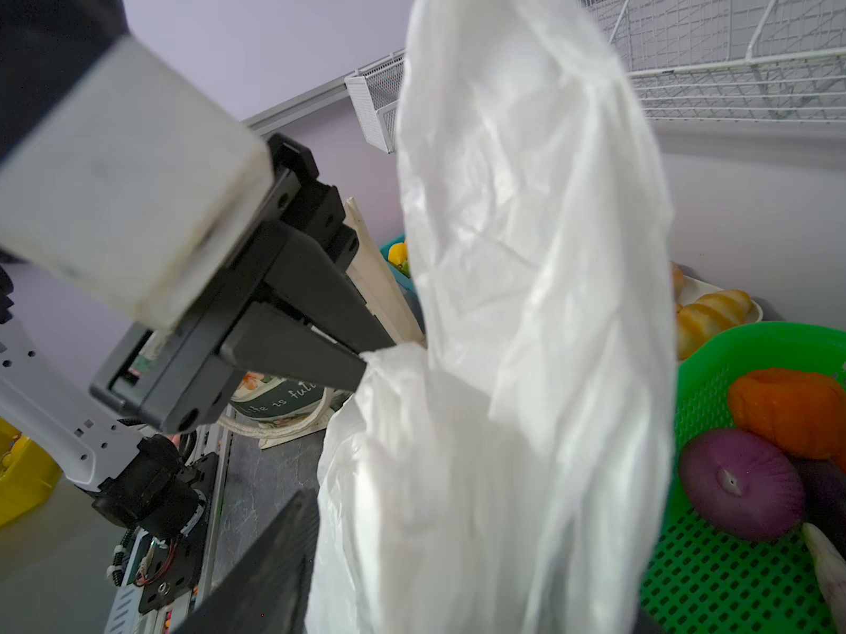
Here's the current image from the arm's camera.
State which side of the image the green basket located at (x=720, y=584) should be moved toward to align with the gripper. left
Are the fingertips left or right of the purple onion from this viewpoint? left
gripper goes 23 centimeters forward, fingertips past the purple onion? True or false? true
